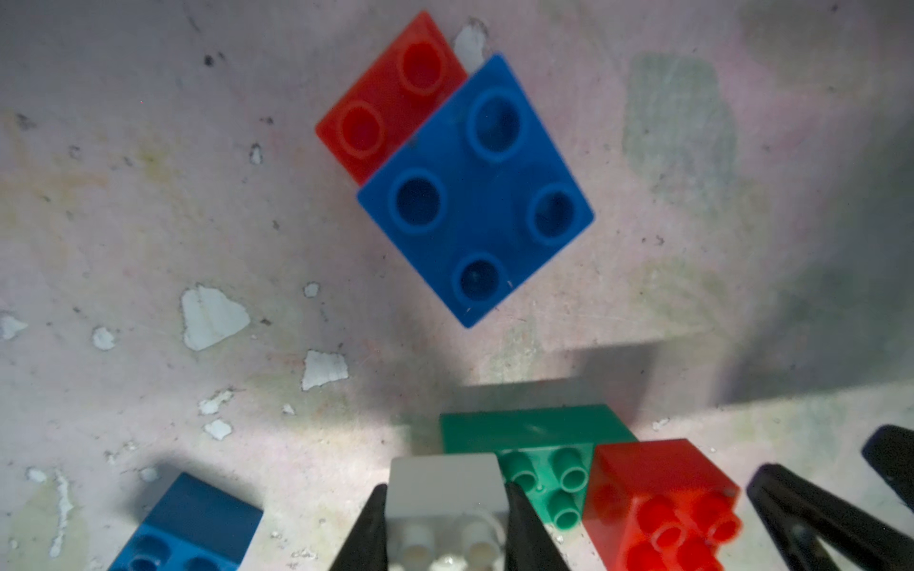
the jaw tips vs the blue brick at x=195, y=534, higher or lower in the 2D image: higher
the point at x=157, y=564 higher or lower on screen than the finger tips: lower
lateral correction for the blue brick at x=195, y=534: left
